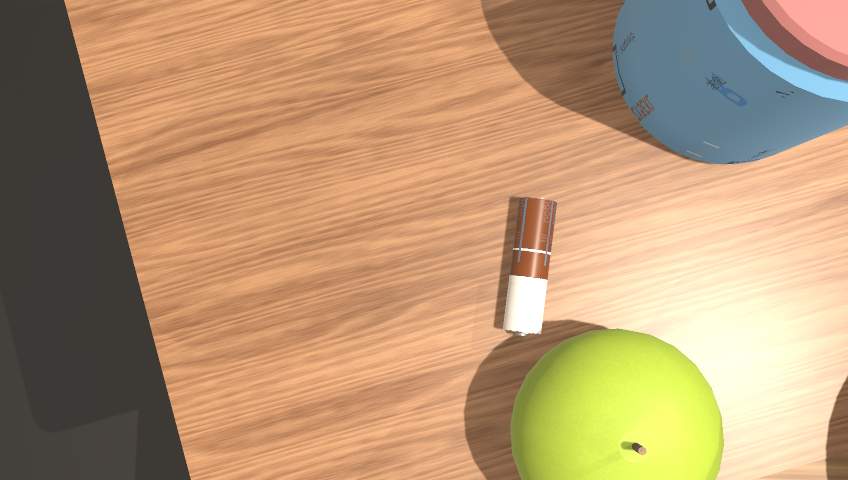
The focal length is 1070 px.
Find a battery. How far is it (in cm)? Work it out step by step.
Pixel: (529, 266)
Endpoints: (521, 335), (538, 198)
Span in the image = √((538 - 521)² + (335 - 198)²) = 138 px
Real span ≈ 5.1 cm
Depth = focal length × real span / span in the image = 1070 × 5.1 / 138 = 39.5 cm
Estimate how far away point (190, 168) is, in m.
0.41
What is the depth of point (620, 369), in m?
0.35
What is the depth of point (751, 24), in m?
0.28
